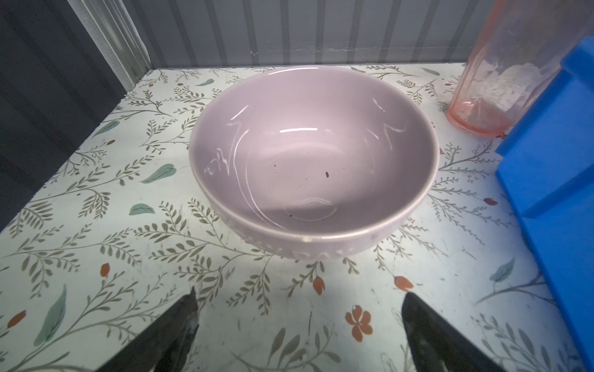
Compared with the fingertips, the lilac bowl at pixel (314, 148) sits off to the side by 0.020 m right.
Per the wrist feed, pointing the jaws at the lilac bowl needs a move up.
